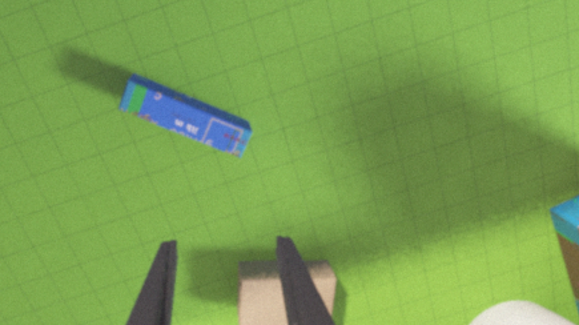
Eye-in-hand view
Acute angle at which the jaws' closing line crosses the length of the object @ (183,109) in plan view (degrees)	25
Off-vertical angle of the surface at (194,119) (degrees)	89
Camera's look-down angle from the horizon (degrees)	69
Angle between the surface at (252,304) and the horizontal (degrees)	0
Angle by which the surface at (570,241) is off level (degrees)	90
